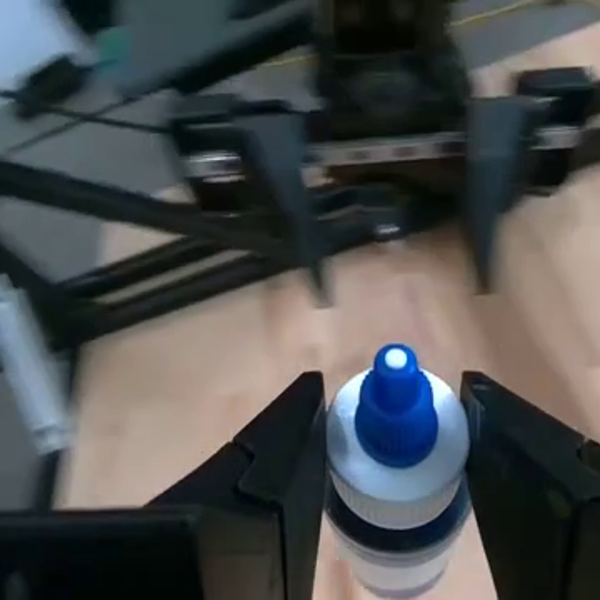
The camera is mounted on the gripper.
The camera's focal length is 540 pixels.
In the wrist camera's image, what's the vertical gap between the blue-tipped bottle and the gripper's pointing direction?
-> Down: 8 mm.
From the camera, how far is the blue-tipped bottle?
(A) 145 mm
(B) 91 mm
-> (B)
